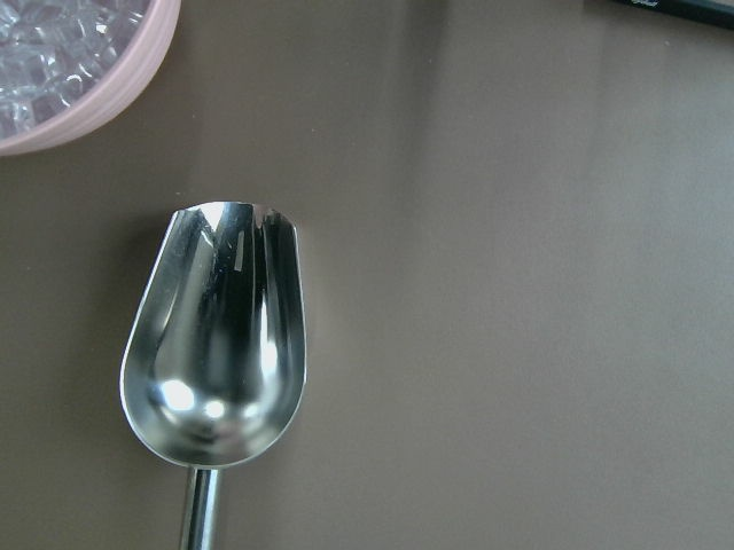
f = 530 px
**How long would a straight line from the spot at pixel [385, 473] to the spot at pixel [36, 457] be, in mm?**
213 millimetres

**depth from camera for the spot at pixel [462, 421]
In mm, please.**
331 millimetres

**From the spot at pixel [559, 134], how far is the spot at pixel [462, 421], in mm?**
187 millimetres

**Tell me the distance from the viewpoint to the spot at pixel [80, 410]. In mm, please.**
321 millimetres

